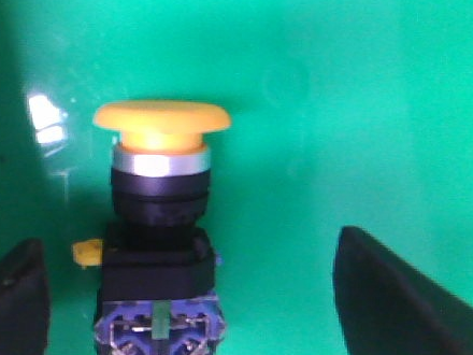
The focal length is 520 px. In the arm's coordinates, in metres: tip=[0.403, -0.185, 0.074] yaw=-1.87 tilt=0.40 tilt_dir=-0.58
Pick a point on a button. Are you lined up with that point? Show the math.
Button: at (160, 250)
Going straight down, the gripper lands at: (190, 261)
Offset right in the image ≈ -0.007 m
Offset up in the image ≈ 0.002 m
Image right, in the arm's axes = (cos(yaw), sin(yaw)) = (cos(-1.87), sin(-1.87)) = (-0.295, -0.956)
Image up, in the arm's axes = (-sin(yaw), cos(yaw)) = (0.956, -0.295)
Move = offset right × image right + offset up × image up = -0.007 × (-0.295, -0.956) + 0.002 × (0.956, -0.295) = (0.004, 0.006) m
Target = tip + move = (0.403, -0.185) + (0.004, 0.006) = (0.407, -0.179) m
Distance to move = √(0.004² + 0.006²) = 0.007 m
Lined up (within 0.02 m)? 0.007 < 0.02, so yes
